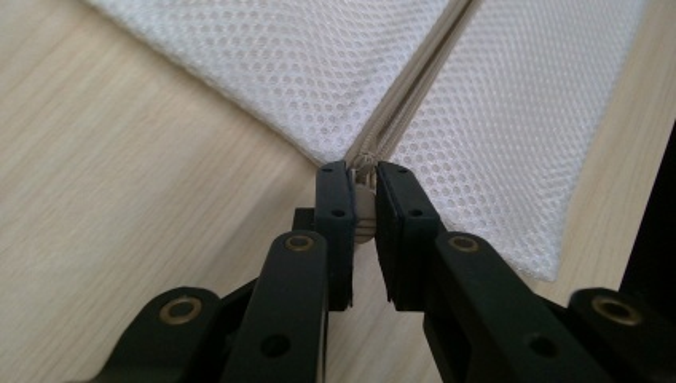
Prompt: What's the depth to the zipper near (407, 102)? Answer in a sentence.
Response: The zipper near (407, 102) lies at roughly 136 mm from the camera.

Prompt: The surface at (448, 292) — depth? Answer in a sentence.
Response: In camera coordinates, the surface at (448, 292) has a depth of 67 mm.

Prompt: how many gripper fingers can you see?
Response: two fingers

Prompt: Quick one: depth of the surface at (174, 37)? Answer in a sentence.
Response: The surface at (174, 37) lies at roughly 119 mm from the camera.

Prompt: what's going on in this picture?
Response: a black gripper is closed around the end of a beige zipper on some white mesh fabric, which is lying on a light wood-grain surface.

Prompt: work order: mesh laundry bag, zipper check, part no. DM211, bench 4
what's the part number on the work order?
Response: the part number is DM211.

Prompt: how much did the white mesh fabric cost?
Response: i can't tell what it cost from a photo.

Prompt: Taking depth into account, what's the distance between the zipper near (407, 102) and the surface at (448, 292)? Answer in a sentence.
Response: The vector from the zipper near (407, 102) to the surface at (448, 292) has a length of 88 mm.

